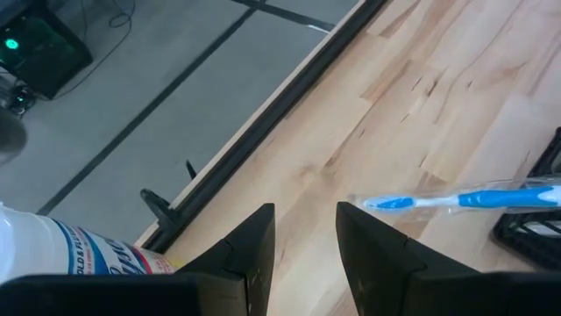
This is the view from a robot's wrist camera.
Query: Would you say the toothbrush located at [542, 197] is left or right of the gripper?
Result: right
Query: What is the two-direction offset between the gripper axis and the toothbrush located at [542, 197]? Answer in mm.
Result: right by 159; down by 29
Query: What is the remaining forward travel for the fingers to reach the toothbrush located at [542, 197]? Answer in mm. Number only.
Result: 68
